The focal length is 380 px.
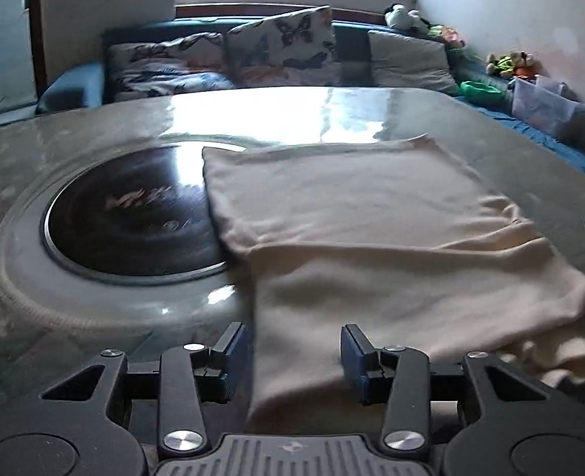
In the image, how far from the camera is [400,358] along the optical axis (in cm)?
10.4

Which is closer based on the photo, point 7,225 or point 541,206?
point 7,225

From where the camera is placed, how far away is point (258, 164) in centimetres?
36.0

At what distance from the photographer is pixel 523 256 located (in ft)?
0.766

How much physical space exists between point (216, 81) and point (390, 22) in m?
1.338

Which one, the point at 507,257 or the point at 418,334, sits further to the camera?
the point at 507,257

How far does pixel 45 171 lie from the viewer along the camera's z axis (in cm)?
34.2

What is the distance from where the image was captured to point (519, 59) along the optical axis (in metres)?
1.808

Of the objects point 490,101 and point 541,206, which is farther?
point 490,101

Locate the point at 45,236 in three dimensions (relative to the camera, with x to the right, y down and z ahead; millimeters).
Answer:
(-198, -1, 256)

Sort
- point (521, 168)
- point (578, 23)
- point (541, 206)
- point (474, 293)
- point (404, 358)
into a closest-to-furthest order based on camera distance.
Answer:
point (404, 358) → point (474, 293) → point (541, 206) → point (521, 168) → point (578, 23)

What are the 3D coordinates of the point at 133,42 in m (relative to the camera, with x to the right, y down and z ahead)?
(-0.820, -1.008, 1.641)

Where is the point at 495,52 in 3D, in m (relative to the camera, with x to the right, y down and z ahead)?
(1.373, -1.259, 2.067)

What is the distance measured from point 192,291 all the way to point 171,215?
0.092 m

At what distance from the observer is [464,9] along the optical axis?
2191 mm

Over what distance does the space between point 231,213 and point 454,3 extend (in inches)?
115.00

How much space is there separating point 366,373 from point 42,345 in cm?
17.8

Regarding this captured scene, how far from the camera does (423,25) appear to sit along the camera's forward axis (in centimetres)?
213.5

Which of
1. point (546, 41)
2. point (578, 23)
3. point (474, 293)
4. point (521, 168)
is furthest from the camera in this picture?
point (546, 41)

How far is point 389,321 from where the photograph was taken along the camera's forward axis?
0.193m

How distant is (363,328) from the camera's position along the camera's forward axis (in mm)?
187

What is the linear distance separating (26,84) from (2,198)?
3951 mm

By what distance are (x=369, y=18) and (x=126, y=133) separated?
8.323ft
